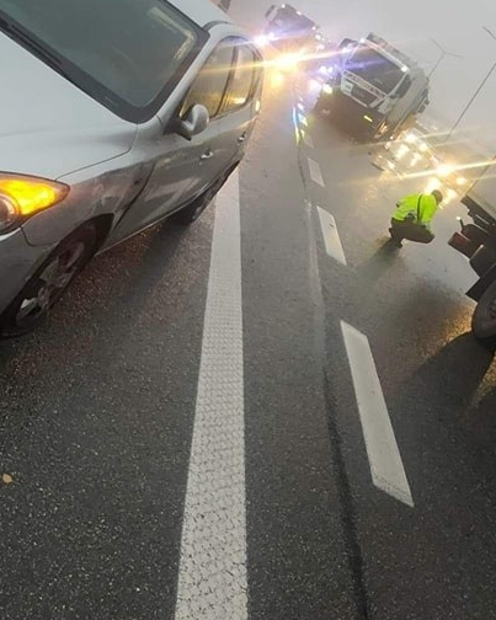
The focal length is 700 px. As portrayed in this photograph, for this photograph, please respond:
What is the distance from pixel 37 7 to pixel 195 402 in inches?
89.1

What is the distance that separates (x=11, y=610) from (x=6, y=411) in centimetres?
100

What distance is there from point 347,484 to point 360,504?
0.16 metres

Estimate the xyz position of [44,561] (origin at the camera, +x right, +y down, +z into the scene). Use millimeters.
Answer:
(-715, 880, 2506)

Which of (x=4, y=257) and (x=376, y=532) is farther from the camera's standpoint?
(x=376, y=532)

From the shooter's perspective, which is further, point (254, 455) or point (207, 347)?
point (207, 347)

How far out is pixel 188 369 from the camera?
4.14 metres

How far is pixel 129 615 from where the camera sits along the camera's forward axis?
97.2 inches

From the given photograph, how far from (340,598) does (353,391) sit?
2.00 metres

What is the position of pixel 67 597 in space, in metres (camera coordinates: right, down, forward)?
(-0.61, 0.97, 2.42)

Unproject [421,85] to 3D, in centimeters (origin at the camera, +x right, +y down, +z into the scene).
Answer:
(527, -686, 2113)

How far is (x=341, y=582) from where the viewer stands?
312 centimetres

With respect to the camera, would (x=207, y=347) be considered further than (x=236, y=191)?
No

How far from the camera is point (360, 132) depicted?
64.2ft

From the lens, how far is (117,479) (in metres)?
3.04

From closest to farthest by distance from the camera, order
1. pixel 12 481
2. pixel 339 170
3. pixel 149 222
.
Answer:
pixel 12 481 → pixel 149 222 → pixel 339 170

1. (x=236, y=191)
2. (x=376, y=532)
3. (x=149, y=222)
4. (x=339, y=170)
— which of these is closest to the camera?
(x=376, y=532)

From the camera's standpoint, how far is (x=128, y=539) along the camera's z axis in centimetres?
277

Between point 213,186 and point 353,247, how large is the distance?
282 cm

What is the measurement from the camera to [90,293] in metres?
4.36

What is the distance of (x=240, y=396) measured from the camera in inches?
164

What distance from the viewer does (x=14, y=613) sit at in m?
2.27

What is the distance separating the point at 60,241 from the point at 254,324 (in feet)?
7.60
